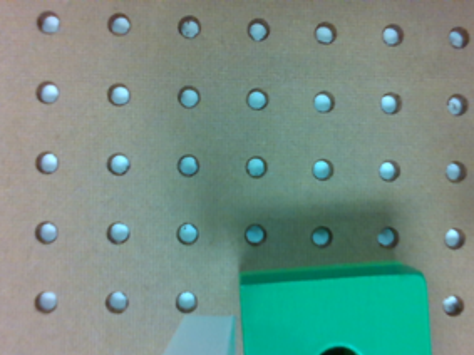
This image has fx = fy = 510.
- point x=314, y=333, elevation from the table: 3.1 centimeters.
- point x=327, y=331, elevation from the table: 3.1 centimeters.
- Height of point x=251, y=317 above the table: 3.1 centimeters.
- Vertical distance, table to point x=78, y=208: 0.0 centimeters.
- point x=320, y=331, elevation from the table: 3.1 centimeters.
